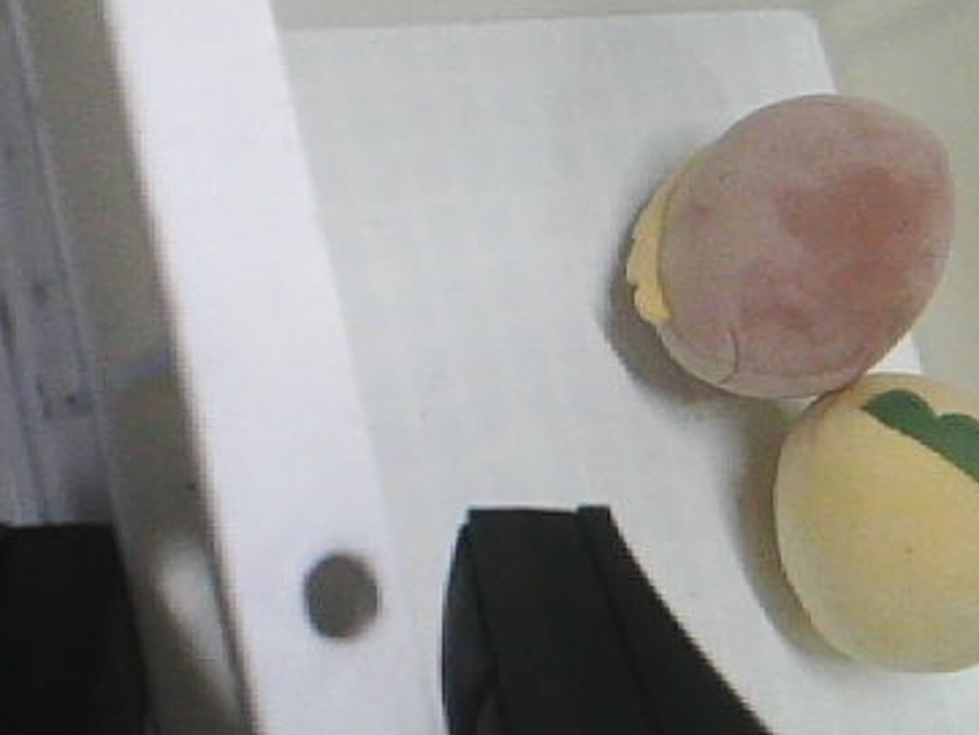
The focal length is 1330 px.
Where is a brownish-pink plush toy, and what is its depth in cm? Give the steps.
Position in the image: (787, 259)
Endpoints: (673, 356), (928, 133)
Size in pixels = sqrt((928 - 673)**2 + (356 - 133)**2) = 339 px
Actual size ~ 9.0 cm
Distance from the camera = focal length * actual size / size in pixels = 1330 * 9.0 / 339 = 35.3 cm
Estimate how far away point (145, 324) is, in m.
0.099
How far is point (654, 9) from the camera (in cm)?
42.8
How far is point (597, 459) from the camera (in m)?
0.385
